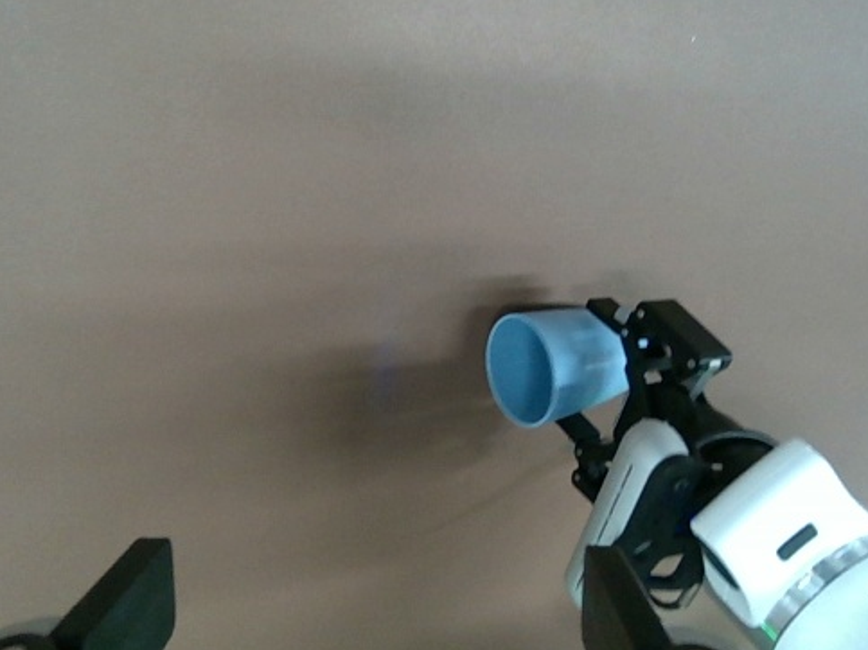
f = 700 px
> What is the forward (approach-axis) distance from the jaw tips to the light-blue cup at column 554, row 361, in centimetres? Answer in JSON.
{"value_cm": 26.3}
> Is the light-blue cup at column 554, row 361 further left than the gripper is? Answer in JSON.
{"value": false}
